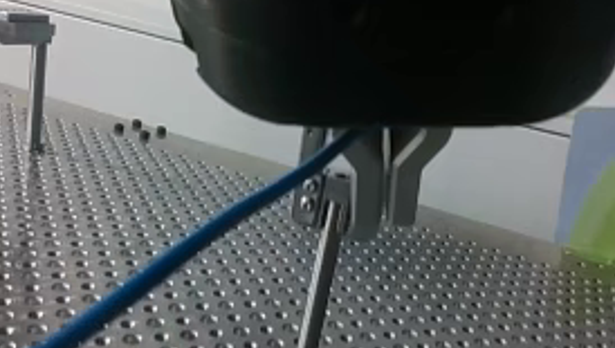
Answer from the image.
1. Is the surface at (501,245) nearer to the camera than the surface at (364,308), or the other way round? Tell me briefly.
Pretty sure it's the surface at (364,308).
2. Is the surface at (470,337) nearer to the camera than the surface at (149,81), or the other way round? Tell me briefly.
Pretty sure it's the surface at (470,337).
3. Is the surface at (7,194) nearer to the camera than the surface at (34,261), or the other way round? Tell me briefly.
Pretty sure it's the surface at (34,261).
4. Kindly provide the distance between the surface at (319,182) and the surface at (501,245). Tell me briefly.
Just about 37.8 centimeters.
5. how far away is the surface at (319,182) from the camera in this shot
Tell me briefly.
Roughly 23.5 centimeters.
6. Tell me how far it is between the surface at (364,308) and the surface at (149,81). Tell me briefly.
About 92.8 centimeters, straight-line.
